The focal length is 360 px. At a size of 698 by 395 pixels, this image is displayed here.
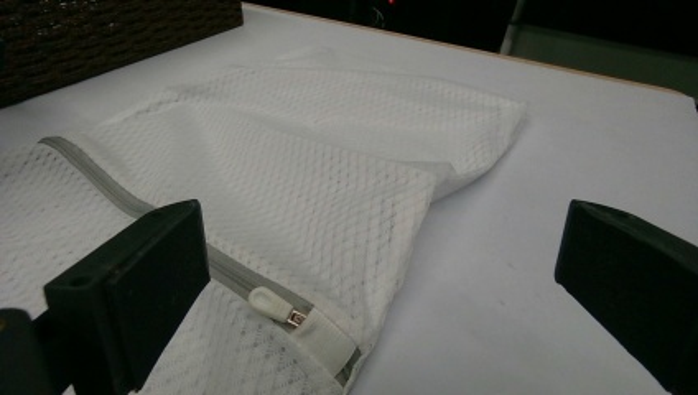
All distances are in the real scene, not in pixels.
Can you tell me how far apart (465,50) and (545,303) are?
1.201ft

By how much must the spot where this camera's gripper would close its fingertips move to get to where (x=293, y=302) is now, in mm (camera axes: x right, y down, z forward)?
(-35, 45, 62)

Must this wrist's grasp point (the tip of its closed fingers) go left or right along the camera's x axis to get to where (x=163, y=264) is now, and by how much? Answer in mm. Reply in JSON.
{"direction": "left", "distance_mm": 46}

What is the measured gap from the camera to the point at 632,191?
9.81 inches

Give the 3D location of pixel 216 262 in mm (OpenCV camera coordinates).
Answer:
(-71, 35, 191)

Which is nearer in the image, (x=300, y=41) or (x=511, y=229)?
(x=511, y=229)

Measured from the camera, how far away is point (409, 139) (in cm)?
29.0

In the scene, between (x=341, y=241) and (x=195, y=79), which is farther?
(x=195, y=79)

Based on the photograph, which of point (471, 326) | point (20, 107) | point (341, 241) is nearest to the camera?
point (471, 326)

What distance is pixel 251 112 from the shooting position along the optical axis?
1.047 feet

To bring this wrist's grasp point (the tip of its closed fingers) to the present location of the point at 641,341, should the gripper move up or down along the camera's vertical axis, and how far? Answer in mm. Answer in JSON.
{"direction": "down", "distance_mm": 23}

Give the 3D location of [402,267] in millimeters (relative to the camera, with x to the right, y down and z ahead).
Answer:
(29, 38, 193)

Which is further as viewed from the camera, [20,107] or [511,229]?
[20,107]

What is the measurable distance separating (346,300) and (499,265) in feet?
0.29

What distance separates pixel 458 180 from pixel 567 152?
0.350ft

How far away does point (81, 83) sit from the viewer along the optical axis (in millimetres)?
357

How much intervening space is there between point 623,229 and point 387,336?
11.2 centimetres

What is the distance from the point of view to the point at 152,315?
0.07 metres

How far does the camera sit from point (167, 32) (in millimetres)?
415

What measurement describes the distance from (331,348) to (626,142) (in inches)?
11.83

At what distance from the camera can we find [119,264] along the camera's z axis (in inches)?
2.41

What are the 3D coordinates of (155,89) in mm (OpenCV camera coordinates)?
(-191, -106, 352)

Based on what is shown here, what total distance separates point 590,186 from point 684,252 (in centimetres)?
21.5

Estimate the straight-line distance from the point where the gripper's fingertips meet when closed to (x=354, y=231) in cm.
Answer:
10.0

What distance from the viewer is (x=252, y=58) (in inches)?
16.38

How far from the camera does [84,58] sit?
35.5 cm

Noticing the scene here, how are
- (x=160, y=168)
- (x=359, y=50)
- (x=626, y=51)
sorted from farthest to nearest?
(x=626, y=51) → (x=359, y=50) → (x=160, y=168)
